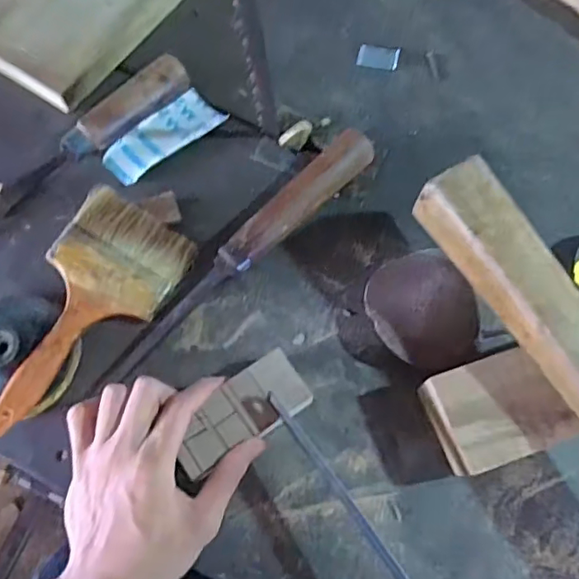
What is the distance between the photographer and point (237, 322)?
0.424m

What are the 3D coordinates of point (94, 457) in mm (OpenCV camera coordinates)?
(-124, 107, 353)

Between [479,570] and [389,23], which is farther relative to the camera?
[389,23]

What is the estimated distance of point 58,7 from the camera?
1.628ft

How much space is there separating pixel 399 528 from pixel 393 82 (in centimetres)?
36.8

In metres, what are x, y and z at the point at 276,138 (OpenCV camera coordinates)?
(-0.011, -0.129, 0.477)

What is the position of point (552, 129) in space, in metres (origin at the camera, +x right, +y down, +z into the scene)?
(0.229, -0.140, 0.485)

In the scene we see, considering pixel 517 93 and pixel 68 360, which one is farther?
pixel 517 93

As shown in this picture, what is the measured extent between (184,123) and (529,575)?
0.430 m

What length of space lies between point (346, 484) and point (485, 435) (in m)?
0.099

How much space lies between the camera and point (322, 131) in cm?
48.3

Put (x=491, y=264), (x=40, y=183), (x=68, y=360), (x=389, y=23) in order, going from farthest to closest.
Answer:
(x=389, y=23), (x=40, y=183), (x=68, y=360), (x=491, y=264)

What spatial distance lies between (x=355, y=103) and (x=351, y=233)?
127mm

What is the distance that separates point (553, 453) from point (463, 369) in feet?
0.308

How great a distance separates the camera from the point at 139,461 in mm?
334

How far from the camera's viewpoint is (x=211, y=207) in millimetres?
456

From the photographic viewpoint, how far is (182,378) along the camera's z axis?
0.407 m

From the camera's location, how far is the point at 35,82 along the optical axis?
1.563 feet

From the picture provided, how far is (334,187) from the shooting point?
1.443 feet

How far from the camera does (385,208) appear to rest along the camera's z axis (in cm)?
45.2

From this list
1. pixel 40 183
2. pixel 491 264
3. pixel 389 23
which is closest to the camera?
pixel 491 264

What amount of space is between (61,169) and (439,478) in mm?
378

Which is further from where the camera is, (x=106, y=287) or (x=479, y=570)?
(x=106, y=287)
